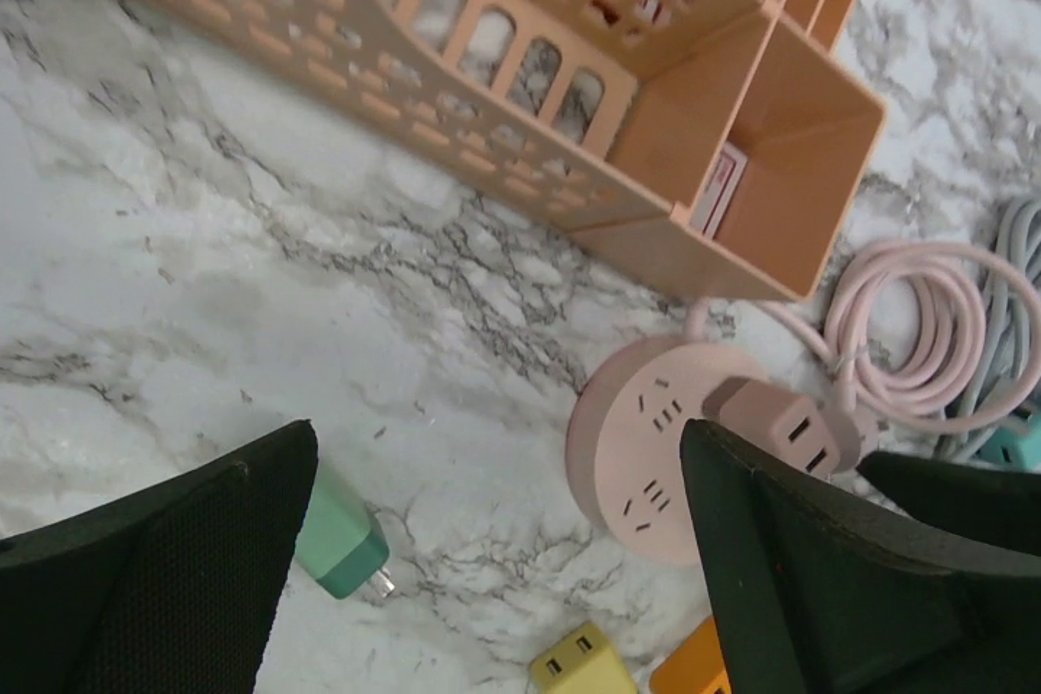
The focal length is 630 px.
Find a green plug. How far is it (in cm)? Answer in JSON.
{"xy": [341, 553], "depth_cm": 22.7}
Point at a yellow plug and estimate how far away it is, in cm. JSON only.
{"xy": [567, 658], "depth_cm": 30.0}
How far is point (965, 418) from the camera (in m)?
0.35
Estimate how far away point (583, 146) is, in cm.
28.1
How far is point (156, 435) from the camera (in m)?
0.24
